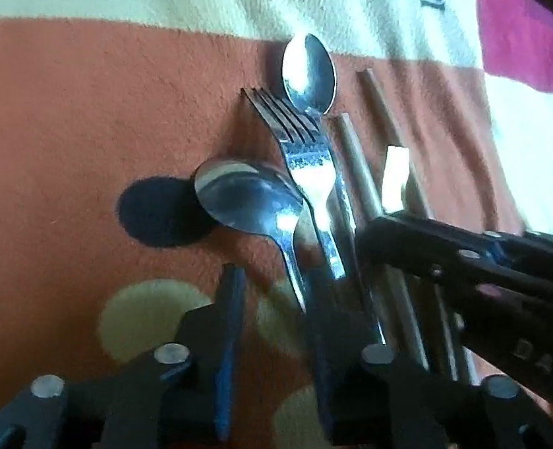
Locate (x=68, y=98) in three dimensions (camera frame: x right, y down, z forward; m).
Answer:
(-0.082, -0.048, 0.139)

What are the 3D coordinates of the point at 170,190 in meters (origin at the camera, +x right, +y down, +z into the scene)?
(-0.039, -0.012, 0.146)

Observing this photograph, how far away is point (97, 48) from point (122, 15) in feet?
0.072

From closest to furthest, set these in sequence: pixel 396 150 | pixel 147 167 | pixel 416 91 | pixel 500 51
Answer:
pixel 147 167 → pixel 396 150 → pixel 416 91 → pixel 500 51

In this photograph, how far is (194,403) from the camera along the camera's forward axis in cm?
7.5

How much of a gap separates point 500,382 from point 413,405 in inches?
0.94

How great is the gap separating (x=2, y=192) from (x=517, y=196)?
28.4 centimetres

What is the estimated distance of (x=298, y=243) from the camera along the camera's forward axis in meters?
0.159

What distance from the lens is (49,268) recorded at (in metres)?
0.119

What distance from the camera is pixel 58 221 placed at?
0.410 ft

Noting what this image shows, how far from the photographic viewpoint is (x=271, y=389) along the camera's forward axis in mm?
135

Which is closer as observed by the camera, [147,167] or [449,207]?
[147,167]

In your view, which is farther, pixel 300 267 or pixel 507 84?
pixel 507 84

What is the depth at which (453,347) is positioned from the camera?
148 mm

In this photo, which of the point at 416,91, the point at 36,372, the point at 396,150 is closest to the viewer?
the point at 36,372

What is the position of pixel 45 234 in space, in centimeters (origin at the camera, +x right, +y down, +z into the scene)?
(-7.8, 0.5, 12.2)

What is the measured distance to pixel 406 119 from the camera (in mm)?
214

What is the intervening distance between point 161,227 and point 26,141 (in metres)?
0.061

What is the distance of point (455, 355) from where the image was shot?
0.148 meters

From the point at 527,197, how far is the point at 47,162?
0.922 feet

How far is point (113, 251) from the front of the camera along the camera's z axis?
5.11 inches

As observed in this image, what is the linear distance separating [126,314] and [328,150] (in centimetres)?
10.2
